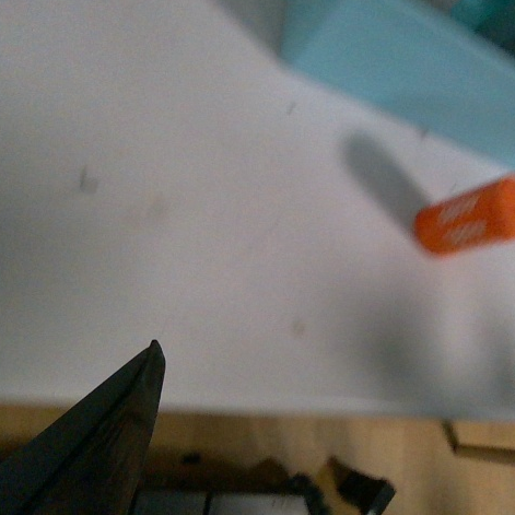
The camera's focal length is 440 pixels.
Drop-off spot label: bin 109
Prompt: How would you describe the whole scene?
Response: A scuffed white surface fills most of the view, with a light blue object in the upper right corner and an orange object with pale markings at the right edge. Below the surface's edge there is a wood-coloured area with some dark and grey items on it. A dark, pointed gripper finger reaches in from the lower left.

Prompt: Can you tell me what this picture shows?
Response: It is a blurry view of a white surface with an orange object and part of a light blue object on it, and a dark pointed gripper tip at the lower left.

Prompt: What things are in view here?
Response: White surface, orange object, light blue object, dark gripper finger, wood-coloured area, dark and grey items

Prompt: How much do the fingers need to go left or right to get in line with the orange cylinder at pixel [477, 214] in inches?
Response: right by 4.7

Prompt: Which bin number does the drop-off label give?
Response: The label gives bin 109.

